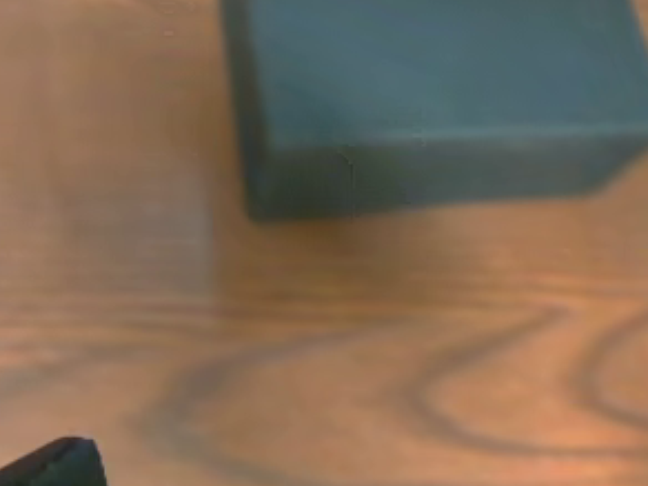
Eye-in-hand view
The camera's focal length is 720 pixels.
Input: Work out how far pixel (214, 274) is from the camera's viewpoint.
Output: Around 350 mm.
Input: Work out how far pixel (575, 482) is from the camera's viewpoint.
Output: Around 348 mm.
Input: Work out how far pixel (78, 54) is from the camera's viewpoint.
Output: Around 375 mm.
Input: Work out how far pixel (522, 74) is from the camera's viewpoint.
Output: Around 325 mm.
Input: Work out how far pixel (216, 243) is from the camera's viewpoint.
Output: Around 355 mm.
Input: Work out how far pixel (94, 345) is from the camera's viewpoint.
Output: Around 329 mm.
